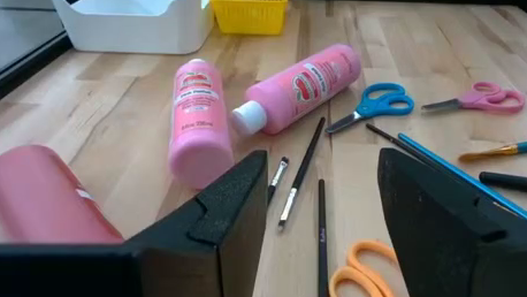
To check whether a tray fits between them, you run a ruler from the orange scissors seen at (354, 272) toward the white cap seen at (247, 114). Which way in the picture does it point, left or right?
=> Left
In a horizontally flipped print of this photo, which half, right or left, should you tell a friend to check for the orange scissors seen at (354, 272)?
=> Left
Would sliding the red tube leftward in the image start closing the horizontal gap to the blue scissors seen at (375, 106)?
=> No
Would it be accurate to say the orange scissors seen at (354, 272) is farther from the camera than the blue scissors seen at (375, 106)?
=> No
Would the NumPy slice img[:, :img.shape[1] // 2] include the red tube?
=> Yes
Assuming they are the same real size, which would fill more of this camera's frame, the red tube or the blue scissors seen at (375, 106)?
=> The red tube
